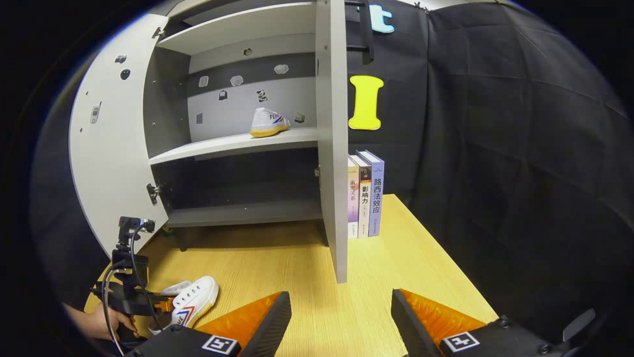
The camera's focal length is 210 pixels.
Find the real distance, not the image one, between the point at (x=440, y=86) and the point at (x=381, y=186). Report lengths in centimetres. roughly 67.9 cm
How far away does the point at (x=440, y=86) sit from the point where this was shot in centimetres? roughly 72.9 cm
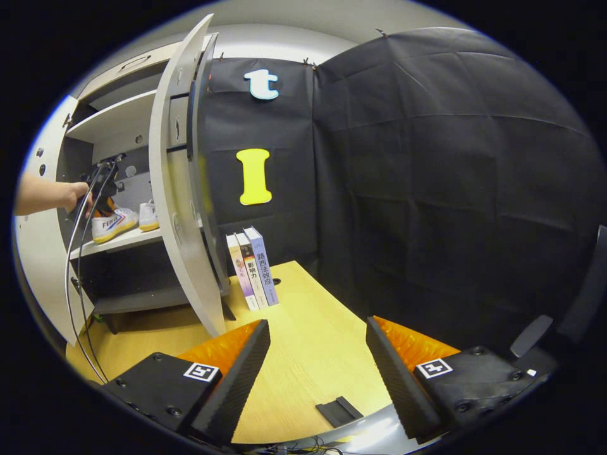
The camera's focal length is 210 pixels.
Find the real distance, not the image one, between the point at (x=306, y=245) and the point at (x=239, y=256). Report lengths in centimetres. roughly 56.7 cm
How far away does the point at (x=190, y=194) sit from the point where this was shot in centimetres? roughly 35.9 cm
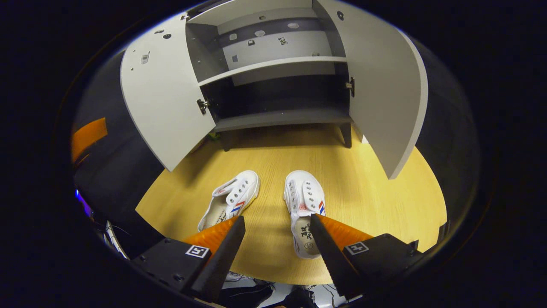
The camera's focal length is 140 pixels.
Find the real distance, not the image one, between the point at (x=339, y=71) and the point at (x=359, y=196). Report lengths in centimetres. roughly 46.6 cm
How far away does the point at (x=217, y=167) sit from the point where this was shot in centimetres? roughly 46.0 cm
